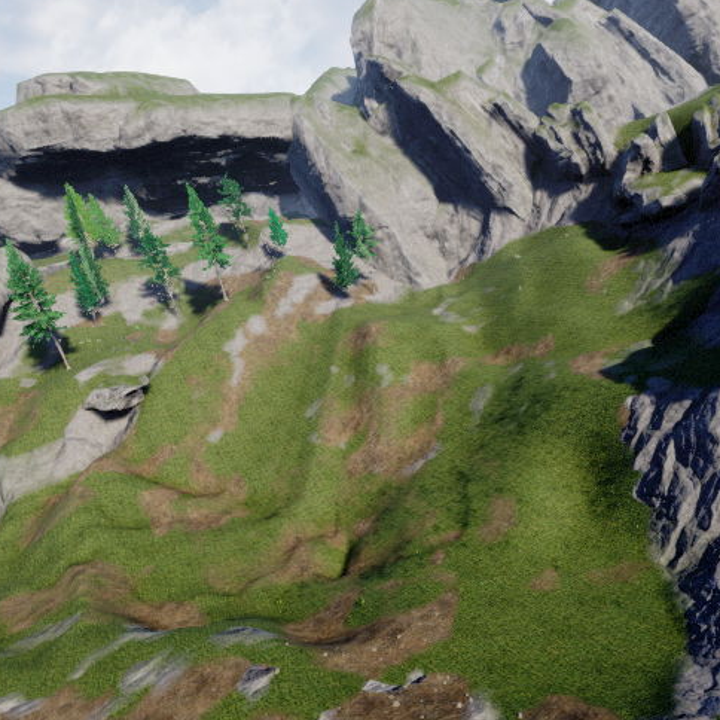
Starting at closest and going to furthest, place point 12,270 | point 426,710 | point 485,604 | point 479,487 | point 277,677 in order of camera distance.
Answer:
point 426,710, point 277,677, point 485,604, point 479,487, point 12,270

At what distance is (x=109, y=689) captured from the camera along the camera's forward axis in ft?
77.9

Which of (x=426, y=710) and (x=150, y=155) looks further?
(x=150, y=155)

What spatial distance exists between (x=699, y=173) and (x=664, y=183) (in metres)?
3.37

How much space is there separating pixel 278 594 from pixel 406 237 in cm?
5630

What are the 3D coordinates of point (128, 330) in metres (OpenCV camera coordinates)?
(-34.46, -4.24, 71.52)

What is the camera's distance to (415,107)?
7795cm

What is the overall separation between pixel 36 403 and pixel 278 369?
28.8 m

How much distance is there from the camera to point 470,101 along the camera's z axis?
75.4m

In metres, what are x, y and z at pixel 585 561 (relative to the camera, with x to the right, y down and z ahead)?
(13.56, 12.15, 28.11)

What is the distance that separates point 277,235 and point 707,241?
5563cm

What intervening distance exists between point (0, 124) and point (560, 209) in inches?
3398

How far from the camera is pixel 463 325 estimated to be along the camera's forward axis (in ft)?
199

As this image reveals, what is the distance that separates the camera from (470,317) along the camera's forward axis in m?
62.4

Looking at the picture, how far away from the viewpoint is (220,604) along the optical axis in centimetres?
3327

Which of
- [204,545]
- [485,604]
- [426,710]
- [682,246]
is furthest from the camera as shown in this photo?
[682,246]

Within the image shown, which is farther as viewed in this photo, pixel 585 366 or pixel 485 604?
pixel 585 366

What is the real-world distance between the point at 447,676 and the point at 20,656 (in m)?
25.7

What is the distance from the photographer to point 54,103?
7638 cm

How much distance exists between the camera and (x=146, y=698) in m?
22.6

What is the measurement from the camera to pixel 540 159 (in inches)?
2849

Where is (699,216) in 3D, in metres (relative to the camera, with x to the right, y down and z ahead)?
(34.61, -14.55, 48.59)

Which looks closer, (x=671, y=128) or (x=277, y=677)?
(x=277, y=677)
